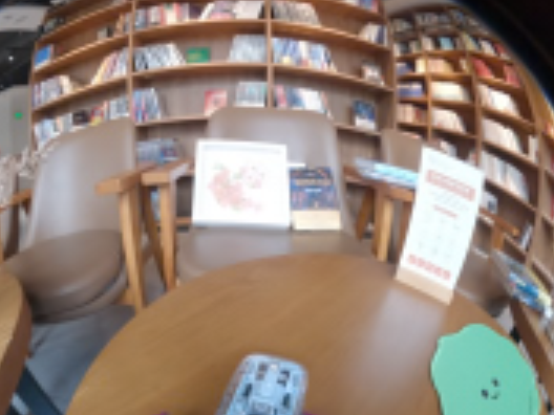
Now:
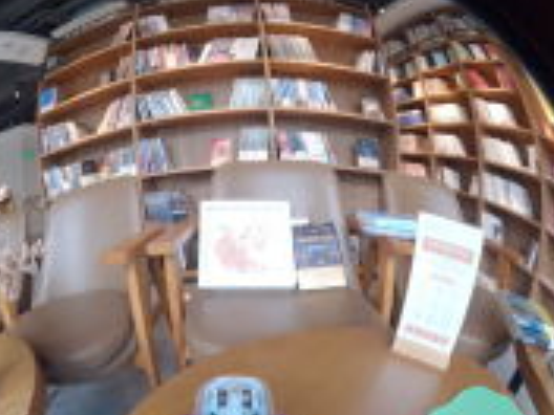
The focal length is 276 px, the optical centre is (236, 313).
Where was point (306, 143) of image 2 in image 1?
[303, 99]
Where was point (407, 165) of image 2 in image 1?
[404, 132]
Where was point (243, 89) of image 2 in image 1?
[243, 45]
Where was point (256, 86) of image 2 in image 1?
[256, 43]
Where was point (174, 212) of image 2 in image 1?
[166, 158]
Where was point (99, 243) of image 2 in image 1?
[90, 183]
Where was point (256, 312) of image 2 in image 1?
[251, 246]
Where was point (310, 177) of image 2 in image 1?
[308, 125]
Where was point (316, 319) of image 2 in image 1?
[312, 255]
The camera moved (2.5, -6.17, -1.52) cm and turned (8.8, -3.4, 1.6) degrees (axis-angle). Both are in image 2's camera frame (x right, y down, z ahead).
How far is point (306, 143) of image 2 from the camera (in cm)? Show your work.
Match in image 1: (303, 99)
Lens distortion: too large to triangulate
Depth ≈ 147.2 cm
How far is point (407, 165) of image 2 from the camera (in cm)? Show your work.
Match in image 1: (404, 132)
Lens distortion: too large to triangulate
Depth ≈ 263.1 cm
